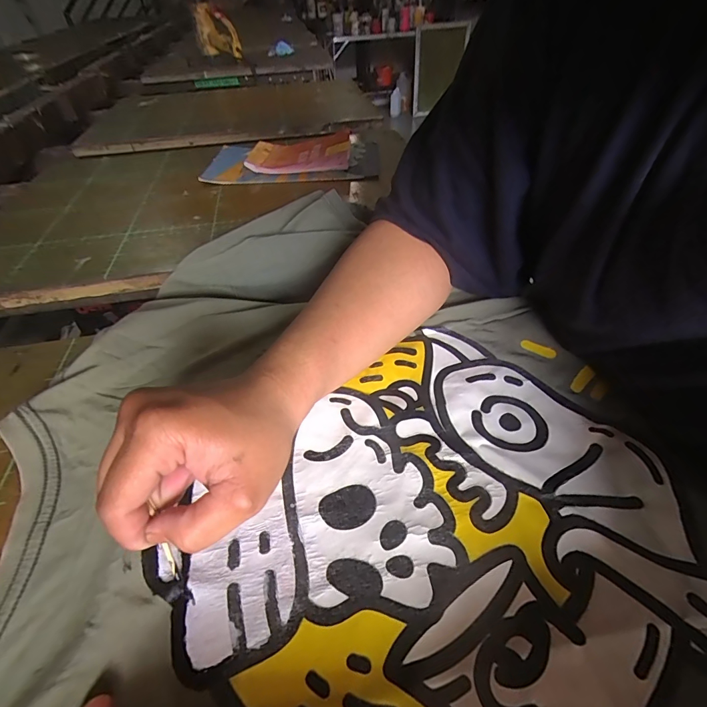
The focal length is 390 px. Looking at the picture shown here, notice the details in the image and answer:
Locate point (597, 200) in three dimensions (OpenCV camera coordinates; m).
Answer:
(0.119, -0.075, 0.190)

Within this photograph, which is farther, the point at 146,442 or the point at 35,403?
the point at 35,403

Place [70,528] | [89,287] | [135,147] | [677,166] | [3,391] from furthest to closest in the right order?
[135,147]
[89,287]
[3,391]
[70,528]
[677,166]

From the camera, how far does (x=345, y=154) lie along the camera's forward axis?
22.53 inches

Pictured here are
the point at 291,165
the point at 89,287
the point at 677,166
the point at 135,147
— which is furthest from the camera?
the point at 135,147

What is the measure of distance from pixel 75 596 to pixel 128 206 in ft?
1.837

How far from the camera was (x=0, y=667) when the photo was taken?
0.173 m

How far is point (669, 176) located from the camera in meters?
0.162

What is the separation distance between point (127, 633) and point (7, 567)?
3.18 inches

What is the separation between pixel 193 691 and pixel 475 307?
0.297m

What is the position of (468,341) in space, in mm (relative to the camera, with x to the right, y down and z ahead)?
(90, -9, 306)

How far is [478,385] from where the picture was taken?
27.2 centimetres

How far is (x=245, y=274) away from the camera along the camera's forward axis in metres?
0.389

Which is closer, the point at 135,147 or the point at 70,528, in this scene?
the point at 70,528

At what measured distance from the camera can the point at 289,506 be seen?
0.218m

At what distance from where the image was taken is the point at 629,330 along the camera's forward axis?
19.9 centimetres

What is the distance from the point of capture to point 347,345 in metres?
0.246

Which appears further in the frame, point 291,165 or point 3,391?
point 291,165

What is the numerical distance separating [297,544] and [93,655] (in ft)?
0.314

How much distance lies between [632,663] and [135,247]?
1.720 feet

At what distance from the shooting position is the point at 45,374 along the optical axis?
305 mm

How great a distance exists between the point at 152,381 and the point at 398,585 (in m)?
0.221

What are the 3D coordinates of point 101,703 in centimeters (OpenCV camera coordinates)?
(-10.2, 14.1, 15.8)
